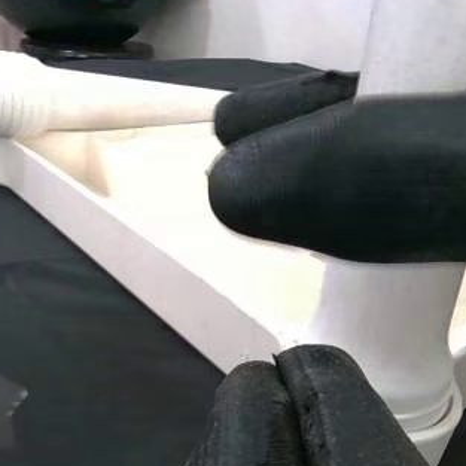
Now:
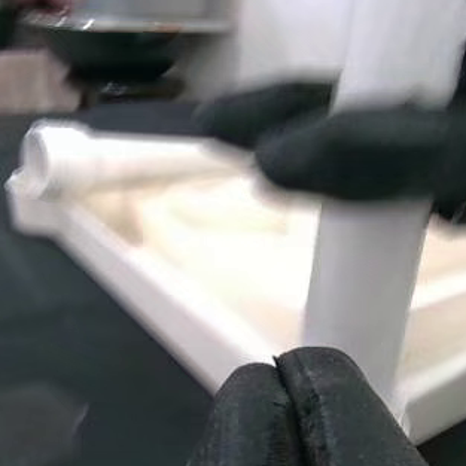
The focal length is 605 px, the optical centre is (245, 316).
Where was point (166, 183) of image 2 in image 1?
[135, 128]
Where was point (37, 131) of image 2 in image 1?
out of view
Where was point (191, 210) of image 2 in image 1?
[165, 158]
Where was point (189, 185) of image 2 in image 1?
[163, 131]
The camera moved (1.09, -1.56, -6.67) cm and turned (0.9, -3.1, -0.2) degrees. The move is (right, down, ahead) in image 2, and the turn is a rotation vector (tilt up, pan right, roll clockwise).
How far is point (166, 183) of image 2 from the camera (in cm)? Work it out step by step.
Match in image 1: (135, 128)
Lens distortion: small
Corrected for the turn = (135, 128) rotated by (-0.9, 3.1, 0.2) degrees = (170, 140)
Parallax in y = 140 - 183 = -43 px
Pixels from centre = 140 - 316 = -176 px
Depth = (focal length · move down - pixels from centre · move ahead) / parallax = (605 · (-1.56) - (-176) · (-6.67)) / (-43) = (-943.8 - 1173.92) / (-43) = -2117.72 / (-43) = 49.2 cm
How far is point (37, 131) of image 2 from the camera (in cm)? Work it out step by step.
Match in image 1: out of view, so can't triangulate
Estimated depth ≈ 42.6 cm
